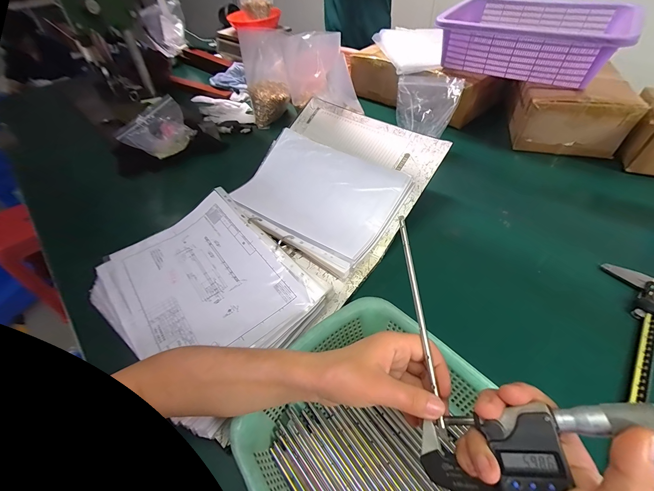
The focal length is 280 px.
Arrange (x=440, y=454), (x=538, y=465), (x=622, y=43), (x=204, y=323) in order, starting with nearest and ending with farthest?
1. (x=538, y=465)
2. (x=440, y=454)
3. (x=204, y=323)
4. (x=622, y=43)

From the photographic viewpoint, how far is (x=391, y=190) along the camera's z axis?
519mm

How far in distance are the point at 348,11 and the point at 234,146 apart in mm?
827

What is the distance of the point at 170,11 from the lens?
1.44 m

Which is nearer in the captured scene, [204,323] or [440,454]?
[440,454]

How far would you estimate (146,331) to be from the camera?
15.23 inches

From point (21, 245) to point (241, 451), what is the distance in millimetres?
1463

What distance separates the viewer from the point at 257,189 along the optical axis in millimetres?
581

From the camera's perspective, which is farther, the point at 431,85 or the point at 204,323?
the point at 431,85

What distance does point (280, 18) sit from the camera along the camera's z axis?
126.4 centimetres

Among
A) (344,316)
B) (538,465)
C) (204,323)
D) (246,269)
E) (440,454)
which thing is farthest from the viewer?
(246,269)

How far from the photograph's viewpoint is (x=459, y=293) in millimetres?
466

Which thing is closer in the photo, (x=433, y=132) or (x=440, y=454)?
(x=440, y=454)

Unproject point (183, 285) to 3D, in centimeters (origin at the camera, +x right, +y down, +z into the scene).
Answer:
(-22.6, 6.2, 43.8)

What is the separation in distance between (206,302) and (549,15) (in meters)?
1.09

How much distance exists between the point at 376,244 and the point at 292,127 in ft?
1.22

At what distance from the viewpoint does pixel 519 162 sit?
71.1 centimetres

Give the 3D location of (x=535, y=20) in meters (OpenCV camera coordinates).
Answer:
(0.571, -0.617, 0.765)

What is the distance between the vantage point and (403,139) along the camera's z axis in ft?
1.92

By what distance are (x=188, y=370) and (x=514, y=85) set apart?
1038 millimetres

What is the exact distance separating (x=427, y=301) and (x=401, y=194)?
19.5cm

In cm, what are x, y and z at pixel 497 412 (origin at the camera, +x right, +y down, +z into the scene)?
(11.5, 11.3, 18.8)

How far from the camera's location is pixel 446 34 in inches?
26.60
